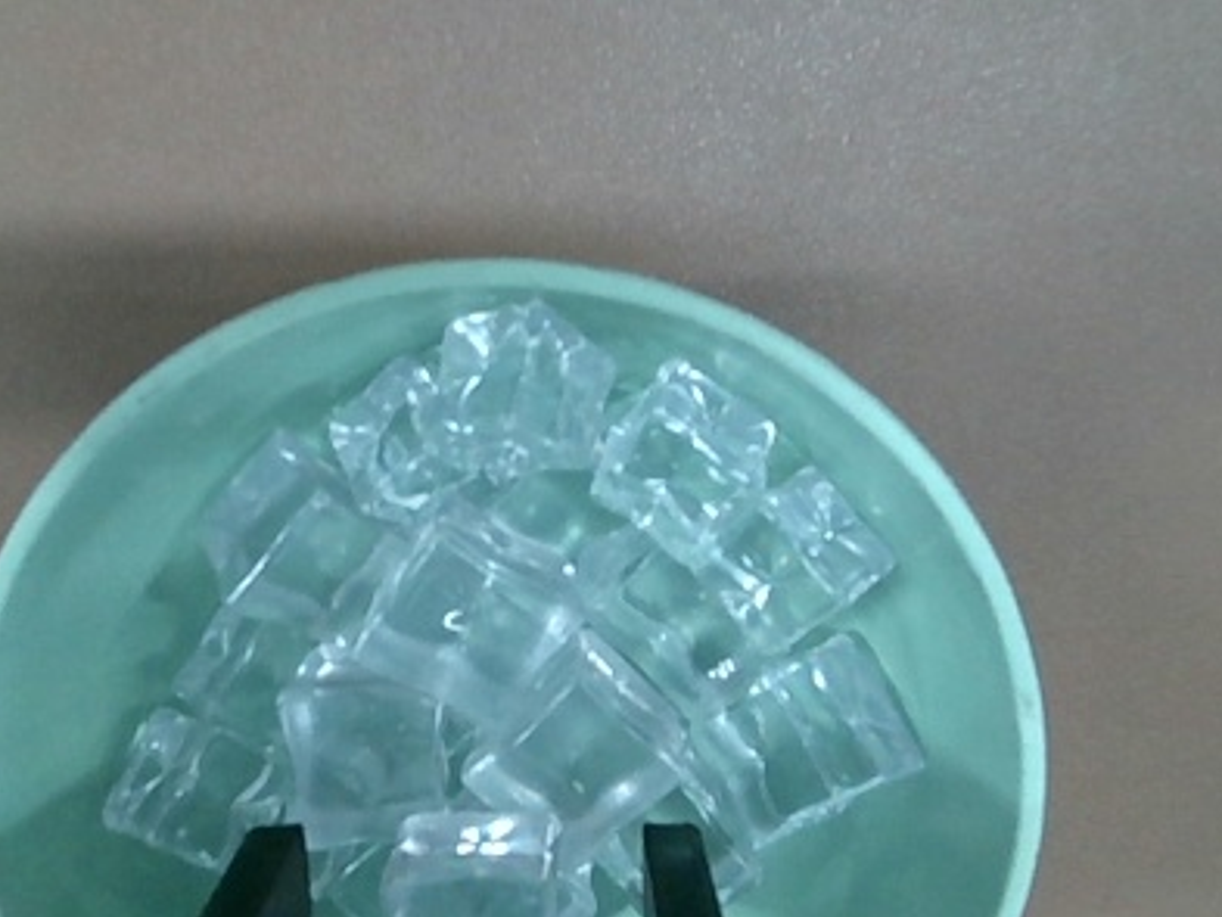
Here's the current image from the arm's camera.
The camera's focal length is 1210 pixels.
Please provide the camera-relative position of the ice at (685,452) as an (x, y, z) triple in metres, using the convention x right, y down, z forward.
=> (0.018, 0.000, 0.161)
